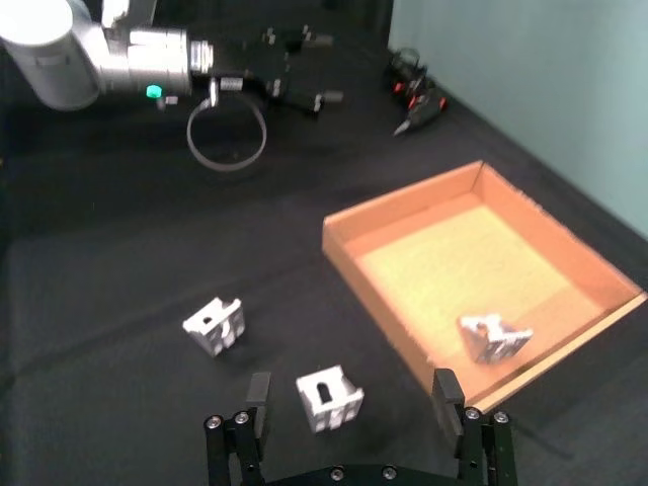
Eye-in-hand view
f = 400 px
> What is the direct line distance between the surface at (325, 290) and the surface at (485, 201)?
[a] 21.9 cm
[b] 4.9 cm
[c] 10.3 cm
[a]
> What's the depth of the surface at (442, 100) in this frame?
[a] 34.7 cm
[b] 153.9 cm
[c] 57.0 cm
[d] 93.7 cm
[c]
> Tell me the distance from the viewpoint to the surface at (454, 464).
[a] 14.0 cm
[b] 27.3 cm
[b]
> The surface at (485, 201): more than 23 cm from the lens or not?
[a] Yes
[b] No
[a]
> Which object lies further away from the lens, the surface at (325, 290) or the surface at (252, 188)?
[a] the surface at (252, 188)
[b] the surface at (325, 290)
[a]
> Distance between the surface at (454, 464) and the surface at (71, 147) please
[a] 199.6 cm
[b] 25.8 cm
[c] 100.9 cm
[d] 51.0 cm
[d]
